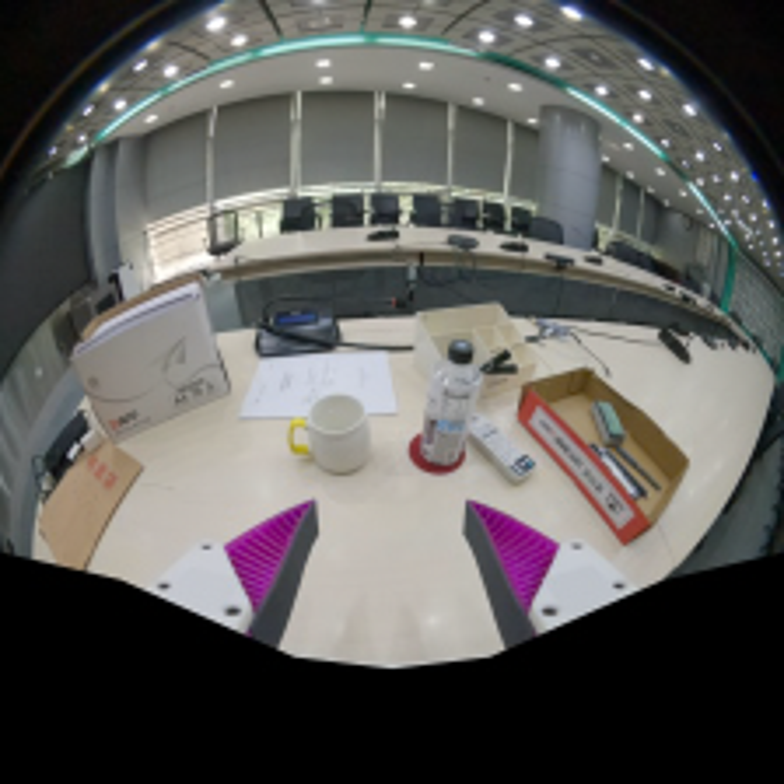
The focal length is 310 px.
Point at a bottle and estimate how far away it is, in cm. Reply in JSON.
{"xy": [456, 386], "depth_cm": 35.6}
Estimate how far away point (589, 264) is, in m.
1.978
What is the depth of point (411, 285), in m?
2.027
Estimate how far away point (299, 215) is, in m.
3.586
